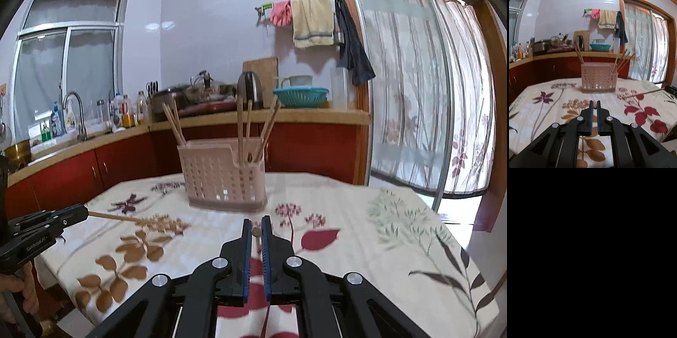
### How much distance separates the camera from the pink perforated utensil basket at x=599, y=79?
Approx. 14.9 inches

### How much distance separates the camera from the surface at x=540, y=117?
Approx. 9.0 inches

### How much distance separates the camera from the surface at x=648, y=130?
Approx. 7.1 inches

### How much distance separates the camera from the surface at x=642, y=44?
Approx. 47.3 inches

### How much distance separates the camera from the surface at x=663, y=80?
Approx. 55.6 inches

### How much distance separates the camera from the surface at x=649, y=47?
Approx. 46.6 inches

